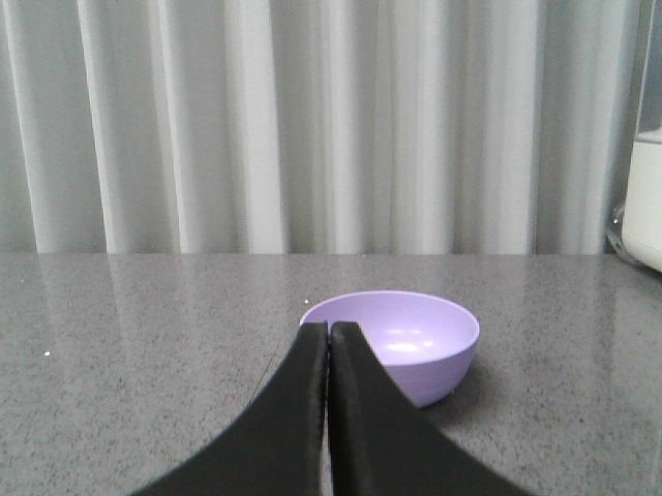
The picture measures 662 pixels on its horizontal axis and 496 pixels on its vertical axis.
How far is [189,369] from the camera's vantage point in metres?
0.45

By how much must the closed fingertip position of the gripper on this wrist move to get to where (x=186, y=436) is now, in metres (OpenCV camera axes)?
(-0.101, 0.113, 0.239)

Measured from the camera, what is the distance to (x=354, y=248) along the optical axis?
80.1 centimetres

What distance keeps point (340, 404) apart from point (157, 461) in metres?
0.30

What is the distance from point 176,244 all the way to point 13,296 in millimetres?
261

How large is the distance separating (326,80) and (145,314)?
414 millimetres

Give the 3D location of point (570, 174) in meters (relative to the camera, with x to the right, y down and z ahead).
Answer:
(0.355, -0.086, 0.774)

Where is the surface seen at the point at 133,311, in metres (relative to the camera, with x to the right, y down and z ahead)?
(-0.227, 0.092, 0.592)

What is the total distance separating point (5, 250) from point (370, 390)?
100.1cm

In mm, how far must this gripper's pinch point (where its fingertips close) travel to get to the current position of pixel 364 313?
331

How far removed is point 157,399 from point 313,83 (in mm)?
516

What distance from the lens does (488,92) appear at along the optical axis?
2.427 feet

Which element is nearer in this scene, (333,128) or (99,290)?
(99,290)

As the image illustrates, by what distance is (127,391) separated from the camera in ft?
1.39

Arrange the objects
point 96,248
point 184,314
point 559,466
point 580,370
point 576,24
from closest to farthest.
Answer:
point 559,466
point 580,370
point 184,314
point 576,24
point 96,248

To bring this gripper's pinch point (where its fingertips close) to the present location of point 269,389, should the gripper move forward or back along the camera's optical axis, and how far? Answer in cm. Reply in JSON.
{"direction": "back", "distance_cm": 3.4}

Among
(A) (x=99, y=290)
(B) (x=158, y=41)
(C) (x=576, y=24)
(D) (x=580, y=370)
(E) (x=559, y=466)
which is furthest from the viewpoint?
(B) (x=158, y=41)

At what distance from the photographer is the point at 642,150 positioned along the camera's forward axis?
62.9cm

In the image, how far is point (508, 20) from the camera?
703 mm

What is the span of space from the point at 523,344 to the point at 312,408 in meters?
0.44

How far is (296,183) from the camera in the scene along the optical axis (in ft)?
2.64

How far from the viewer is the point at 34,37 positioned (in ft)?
2.60

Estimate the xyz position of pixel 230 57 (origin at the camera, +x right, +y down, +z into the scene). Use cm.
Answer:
(-15.6, -26.7, 78.8)

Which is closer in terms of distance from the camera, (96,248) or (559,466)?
(559,466)

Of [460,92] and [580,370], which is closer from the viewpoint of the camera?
[580,370]

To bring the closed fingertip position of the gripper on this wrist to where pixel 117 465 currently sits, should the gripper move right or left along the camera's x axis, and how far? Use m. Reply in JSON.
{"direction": "left", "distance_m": 0.138}

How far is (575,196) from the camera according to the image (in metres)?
0.78
